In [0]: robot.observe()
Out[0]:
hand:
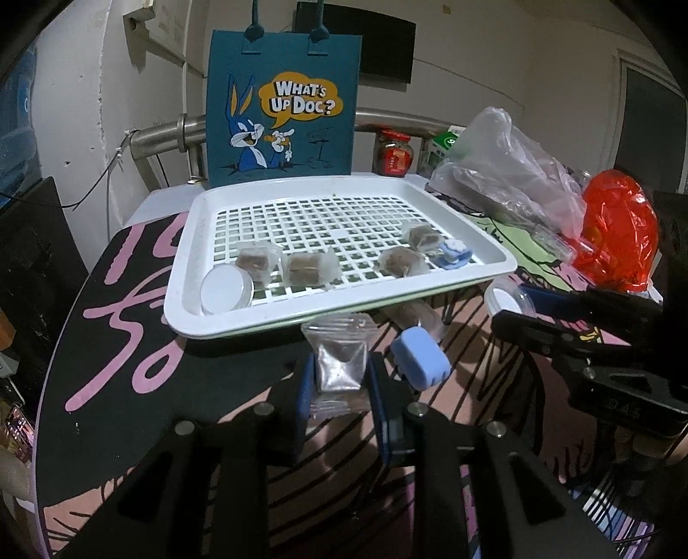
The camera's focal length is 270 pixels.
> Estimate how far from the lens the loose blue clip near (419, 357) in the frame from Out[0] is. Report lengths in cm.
14.7
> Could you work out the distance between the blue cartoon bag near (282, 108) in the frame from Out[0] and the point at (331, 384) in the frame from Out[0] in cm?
43.2
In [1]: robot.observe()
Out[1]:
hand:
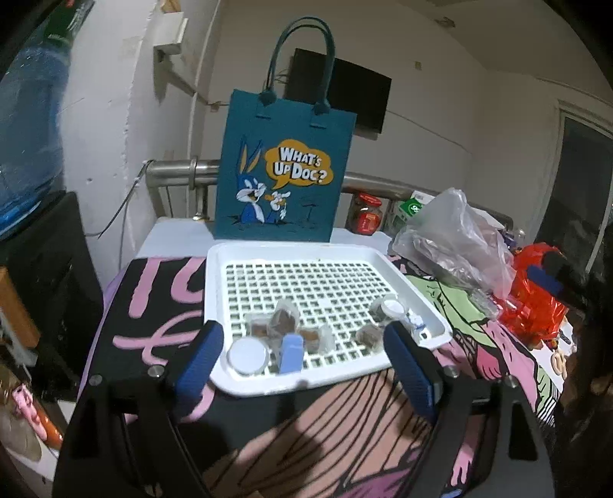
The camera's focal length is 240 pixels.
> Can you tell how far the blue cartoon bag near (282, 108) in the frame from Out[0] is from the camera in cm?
35.5
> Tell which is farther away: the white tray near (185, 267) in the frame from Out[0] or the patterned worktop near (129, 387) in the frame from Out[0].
white tray
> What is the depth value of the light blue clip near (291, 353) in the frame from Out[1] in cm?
20.1
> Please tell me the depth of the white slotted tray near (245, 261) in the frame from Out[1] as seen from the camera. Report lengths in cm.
37.7
